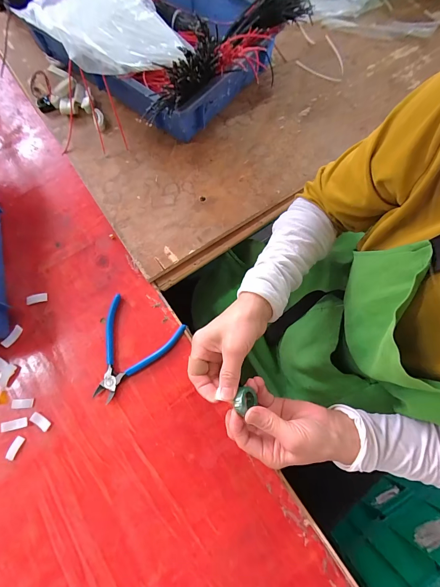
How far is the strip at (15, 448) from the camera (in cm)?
39.4
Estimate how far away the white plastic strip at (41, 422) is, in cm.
40.3
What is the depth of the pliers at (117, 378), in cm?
42.3
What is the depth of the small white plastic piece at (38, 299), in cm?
45.6
